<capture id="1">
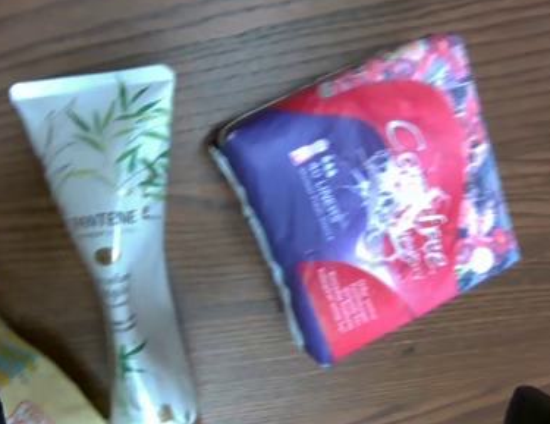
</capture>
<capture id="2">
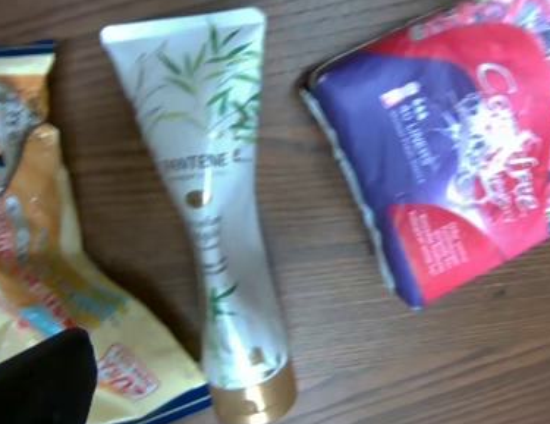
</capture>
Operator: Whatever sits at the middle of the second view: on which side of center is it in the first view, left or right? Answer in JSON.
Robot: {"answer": "left"}
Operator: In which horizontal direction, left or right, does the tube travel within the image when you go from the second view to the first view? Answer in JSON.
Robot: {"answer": "left"}
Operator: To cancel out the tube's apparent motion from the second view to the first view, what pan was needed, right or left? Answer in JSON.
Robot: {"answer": "left"}
